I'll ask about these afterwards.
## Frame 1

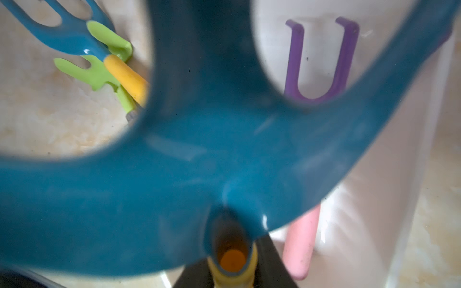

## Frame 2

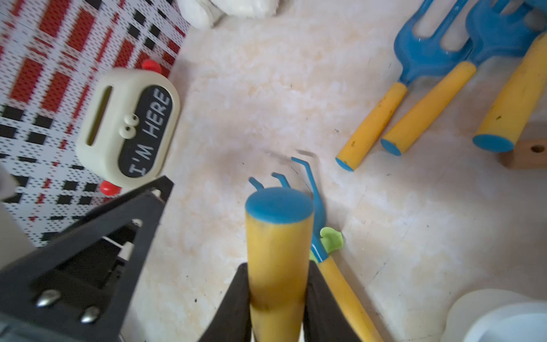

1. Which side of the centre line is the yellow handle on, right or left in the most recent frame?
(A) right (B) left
(A) right
